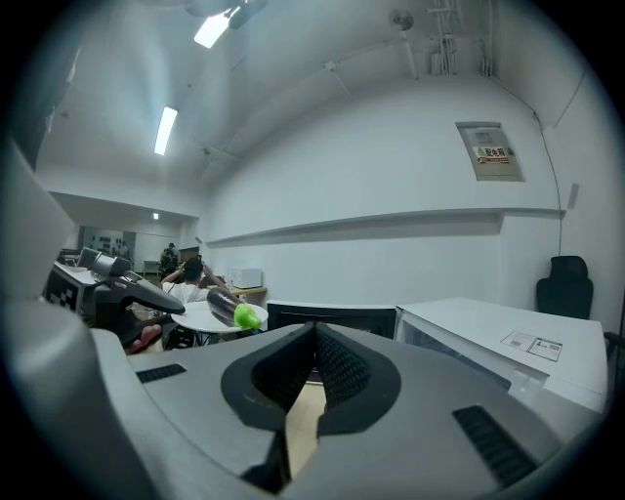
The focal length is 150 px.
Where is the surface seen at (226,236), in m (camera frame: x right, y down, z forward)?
(-1.659, -0.268, 2.508)

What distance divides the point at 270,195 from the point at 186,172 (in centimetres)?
322.2

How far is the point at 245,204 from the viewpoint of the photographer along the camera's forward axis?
2163 millimetres

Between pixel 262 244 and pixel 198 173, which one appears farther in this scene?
pixel 198 173

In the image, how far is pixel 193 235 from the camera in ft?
11.826

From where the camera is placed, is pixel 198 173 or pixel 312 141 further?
pixel 198 173

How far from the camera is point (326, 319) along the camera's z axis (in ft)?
1.198

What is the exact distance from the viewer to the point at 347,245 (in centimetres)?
133.5

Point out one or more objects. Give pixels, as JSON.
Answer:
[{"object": "eggplant", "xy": [226, 305]}]

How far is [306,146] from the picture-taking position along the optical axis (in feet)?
4.997

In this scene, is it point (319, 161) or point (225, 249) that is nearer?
point (319, 161)

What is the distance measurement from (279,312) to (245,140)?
295.0 cm

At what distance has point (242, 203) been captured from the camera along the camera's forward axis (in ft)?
7.296

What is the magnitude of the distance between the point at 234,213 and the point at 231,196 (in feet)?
1.422

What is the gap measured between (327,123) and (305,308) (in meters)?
1.910

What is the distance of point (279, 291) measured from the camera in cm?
180.0

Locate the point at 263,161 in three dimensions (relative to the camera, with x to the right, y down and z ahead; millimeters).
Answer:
(-795, -1382, 2002)

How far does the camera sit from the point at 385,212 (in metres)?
1.025
